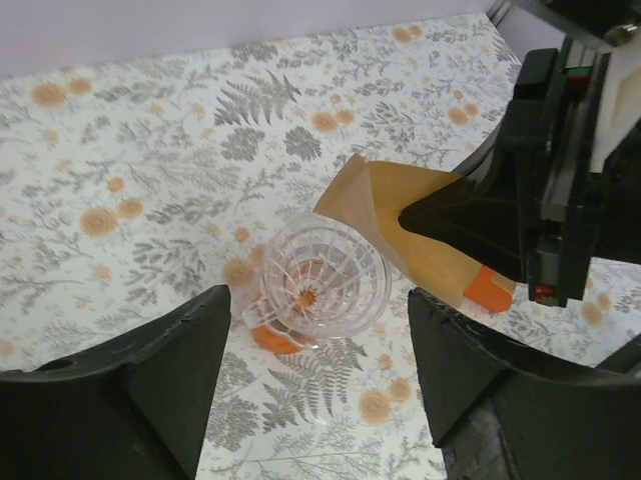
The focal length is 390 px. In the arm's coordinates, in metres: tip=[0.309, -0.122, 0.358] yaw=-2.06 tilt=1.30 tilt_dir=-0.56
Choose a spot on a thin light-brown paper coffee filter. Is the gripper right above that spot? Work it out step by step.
Thin light-brown paper coffee filter: pixel (359, 202)
Going straight down, the gripper lands at: (242, 376)
Error right in the image ≈ 0.030 m
Error up in the image ≈ 0.063 m
Image right, in the arm's axes = (cos(yaw), sin(yaw)) = (cos(-2.06), sin(-2.06)) = (-0.470, -0.883)
Image up, in the arm's axes = (-sin(yaw), cos(yaw)) = (0.883, -0.470)
Move = error right × image right + error up × image up = 0.030 × (-0.470, -0.883) + 0.063 × (0.883, -0.470) = (0.042, -0.056) m
New position = tip + move = (0.309, -0.122) + (0.042, -0.056) = (0.351, -0.178) m
Length of the move = √(0.042² + (-0.056)²) = 0.070 m
Lined up (within 0.02 m)? 0.070 ≥ 0.02, so no
